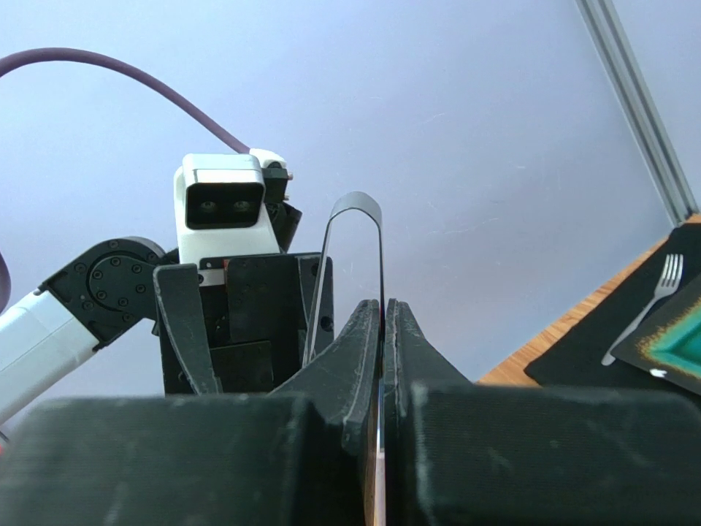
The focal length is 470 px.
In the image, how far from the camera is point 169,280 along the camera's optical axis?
0.812 feet

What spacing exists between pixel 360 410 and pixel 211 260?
0.215 m

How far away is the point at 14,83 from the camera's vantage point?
57.9 cm

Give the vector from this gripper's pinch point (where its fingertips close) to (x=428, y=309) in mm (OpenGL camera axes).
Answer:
(111, -54, -568)

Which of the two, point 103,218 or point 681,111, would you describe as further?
point 681,111

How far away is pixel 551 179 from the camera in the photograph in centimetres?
72.0

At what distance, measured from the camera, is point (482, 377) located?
705 mm

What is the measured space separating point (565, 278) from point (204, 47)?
2.071 ft

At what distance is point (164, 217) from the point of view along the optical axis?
63.9cm

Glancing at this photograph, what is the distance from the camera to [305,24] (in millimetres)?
621

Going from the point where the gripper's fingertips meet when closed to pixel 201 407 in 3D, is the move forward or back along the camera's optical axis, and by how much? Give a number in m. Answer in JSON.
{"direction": "back", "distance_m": 0.114}

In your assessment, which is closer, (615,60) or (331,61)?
(331,61)

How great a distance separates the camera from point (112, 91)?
1.972 ft

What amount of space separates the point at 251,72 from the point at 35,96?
0.843ft

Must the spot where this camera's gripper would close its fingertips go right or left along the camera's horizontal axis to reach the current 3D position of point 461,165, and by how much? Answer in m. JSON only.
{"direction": "right", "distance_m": 0.157}

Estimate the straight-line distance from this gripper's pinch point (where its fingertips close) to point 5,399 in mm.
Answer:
291

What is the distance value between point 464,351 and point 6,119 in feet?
2.252

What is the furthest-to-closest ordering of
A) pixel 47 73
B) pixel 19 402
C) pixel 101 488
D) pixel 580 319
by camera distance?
pixel 580 319, pixel 47 73, pixel 19 402, pixel 101 488

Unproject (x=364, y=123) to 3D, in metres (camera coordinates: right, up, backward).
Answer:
(0.020, 0.195, -0.657)

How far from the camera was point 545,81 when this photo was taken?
693 mm

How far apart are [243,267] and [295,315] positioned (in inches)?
1.59

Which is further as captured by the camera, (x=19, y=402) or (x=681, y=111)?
(x=681, y=111)

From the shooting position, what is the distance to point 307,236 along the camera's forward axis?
0.668m

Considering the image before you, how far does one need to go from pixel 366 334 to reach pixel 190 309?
15.9 cm

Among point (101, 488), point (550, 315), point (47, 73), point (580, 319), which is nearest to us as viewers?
point (101, 488)

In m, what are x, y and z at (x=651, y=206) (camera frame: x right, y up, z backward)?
(0.508, 0.096, -0.758)

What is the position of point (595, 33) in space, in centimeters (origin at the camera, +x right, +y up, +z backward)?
(37.4, 35.1, -69.0)
